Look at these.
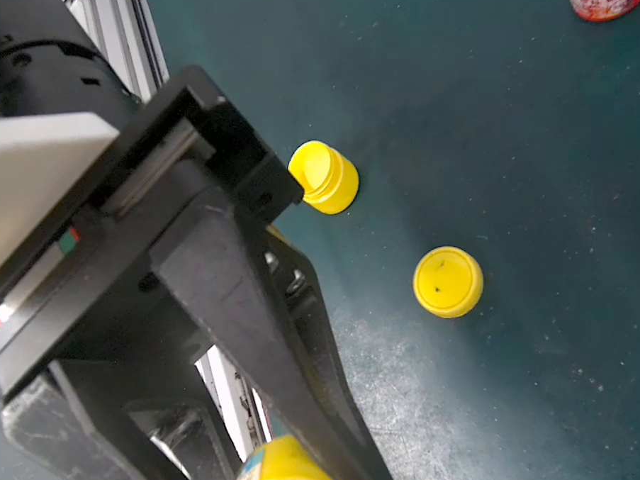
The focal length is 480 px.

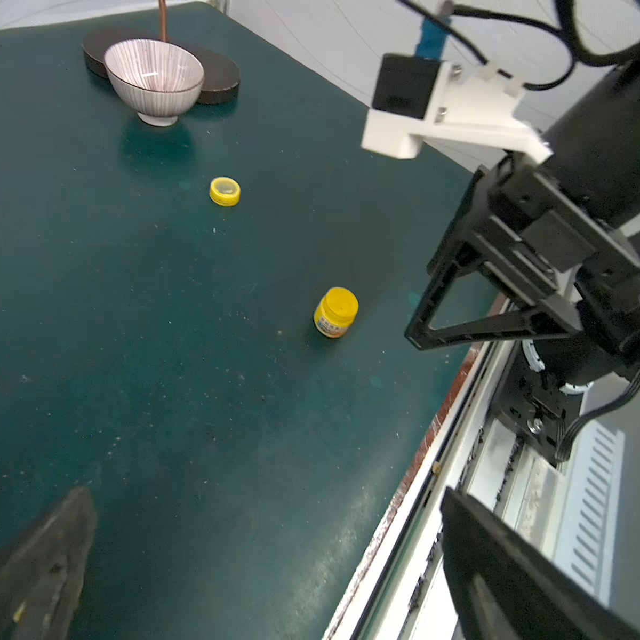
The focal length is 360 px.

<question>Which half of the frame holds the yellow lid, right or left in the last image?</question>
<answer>left</answer>
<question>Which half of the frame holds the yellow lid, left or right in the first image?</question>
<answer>right</answer>
